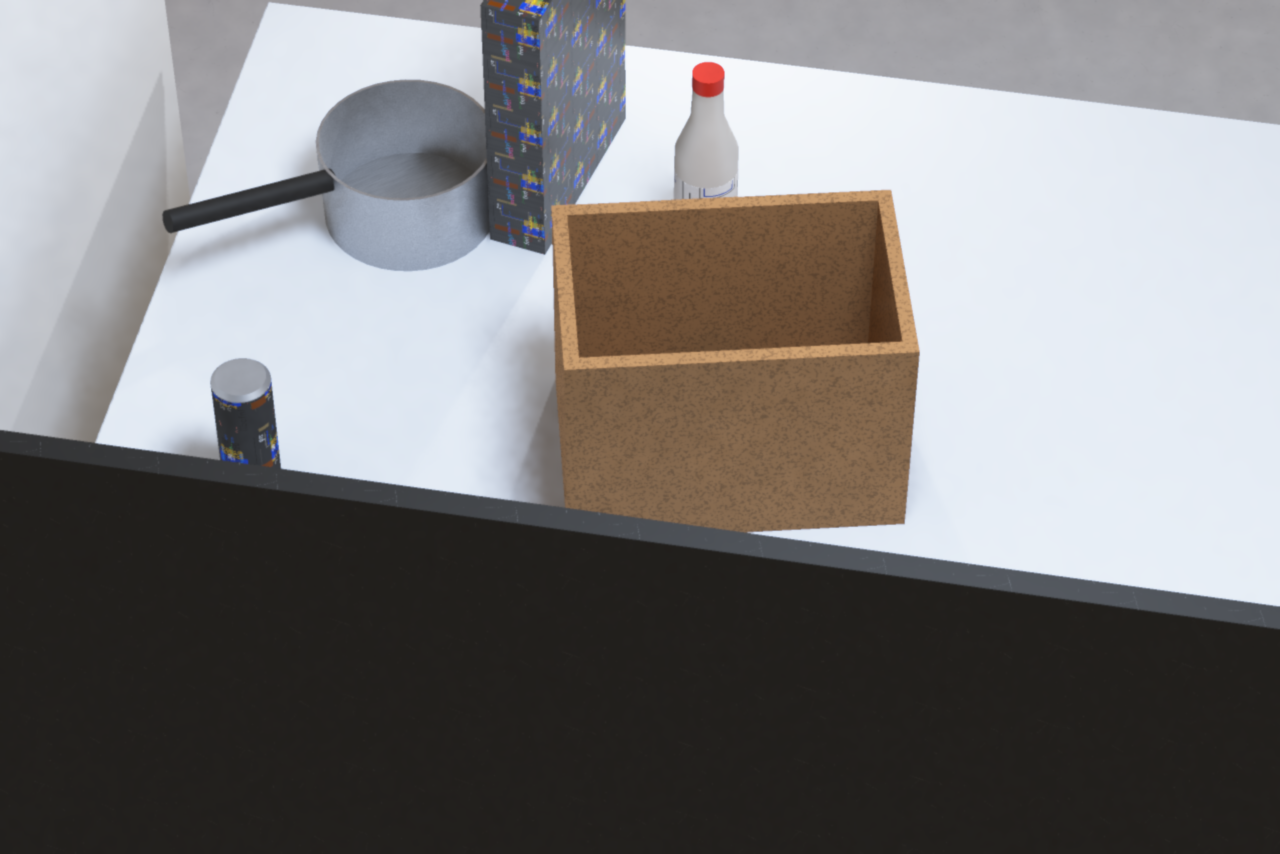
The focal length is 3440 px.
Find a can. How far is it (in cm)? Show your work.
Location: (245, 413)
Edge pixels: (215, 417), (274, 411)
Size in the image = √((274 − 215)² + (417 − 411)²) = 59 px
True size ≈ 5.2 cm
Distance = focal length × true size / size in the image = 3440 × 5.2 / 59 = 303.2 cm
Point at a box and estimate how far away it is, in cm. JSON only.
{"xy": [548, 107], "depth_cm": 316.8}
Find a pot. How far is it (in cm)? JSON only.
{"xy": [385, 178], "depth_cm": 335.4}
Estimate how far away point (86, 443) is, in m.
2.414
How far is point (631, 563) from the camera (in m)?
2.374
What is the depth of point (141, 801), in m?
2.691
